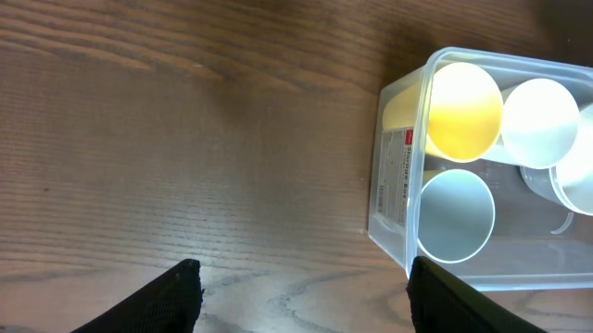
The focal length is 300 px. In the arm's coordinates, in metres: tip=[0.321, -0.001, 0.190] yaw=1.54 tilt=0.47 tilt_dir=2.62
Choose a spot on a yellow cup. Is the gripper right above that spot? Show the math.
Yellow cup: pixel (466, 98)
Spot straight below the gripper: (252, 196)
Gap right in the image: about 0.170 m
Gap up in the image: about 0.088 m
Image right, in the arm's axes = (cos(yaw), sin(yaw)) = (cos(1.54), sin(1.54)) = (0.031, 1.000)
Image up, in the arm's axes = (-sin(yaw), cos(yaw)) = (-1.000, 0.031)
Move = gap right * image right + gap up * image up = 0.170 * (0.031, 1.000) + 0.088 * (-1.000, 0.031) = (-0.083, 0.173) m
Target = tip + move = (0.321, -0.001) + (-0.083, 0.173) = (0.238, 0.172) m
Length of the move = sqrt((-0.083)^2 + 0.173^2) = 0.192 m
Lined up (within 0.02 m)? 0.192 >= 0.02, so no
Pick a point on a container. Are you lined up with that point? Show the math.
Container: pixel (534, 255)
Spot straight below the gripper: (252, 196)
Gap right in the image: about 0.333 m
Gap up in the image: about -0.078 m
Image right, in the arm's axes = (cos(yaw), sin(yaw)) = (cos(1.54), sin(1.54)) = (0.031, 1.000)
Image up, in the arm's axes = (-sin(yaw), cos(yaw)) = (-1.000, 0.031)
Move = gap right * image right + gap up * image up = 0.333 * (0.031, 1.000) + (-0.078) * (-1.000, 0.031) = (0.088, 0.331) m
Target = tip + move = (0.321, -0.001) + (0.088, 0.331) = (0.409, 0.330) m
Length of the move = sqrt(0.088^2 + 0.331^2) = 0.342 m
Lined up (within 0.02 m)? 0.342 >= 0.02, so no
